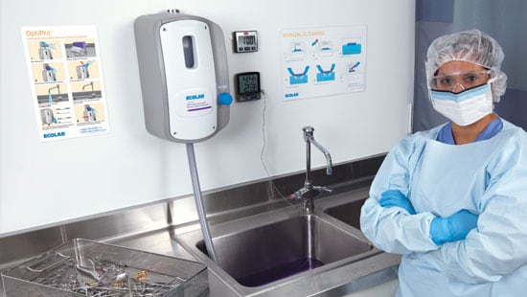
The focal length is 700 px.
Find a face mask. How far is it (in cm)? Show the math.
Position in the image: (464, 103)
Opposite edges: (433, 105), (492, 102)
Apparent size = √((492 − 433)² + (105 − 102)²) = 59 px
True size ≈ 15.2 cm
Depth = focal length × true size ÷ apparent size = 700 × 15.2 ÷ 59 = 180.3 cm
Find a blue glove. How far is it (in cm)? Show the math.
Position in the image: (452, 227)
Opposite edges: (430, 236), (478, 216)
Apparent size = √((478 − 430)² + (236 − 216)²) = 52 px
True size ≈ 12.9 cm
Depth = focal length × true size ÷ apparent size = 700 × 12.9 ÷ 52 = 173.7 cm
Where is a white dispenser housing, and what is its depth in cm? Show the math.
Position in the image: (182, 76)
Opposite edges: (169, 11), (194, 141)
Apparent size = √((194 − 169)² + (141 − 11)²) = 132 px
True size ≈ 38.9 cm
Depth = focal length × true size ÷ apparent size = 700 × 38.9 ÷ 132 = 206.3 cm
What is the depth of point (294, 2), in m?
2.434
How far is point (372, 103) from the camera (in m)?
2.711
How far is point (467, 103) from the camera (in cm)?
181.8
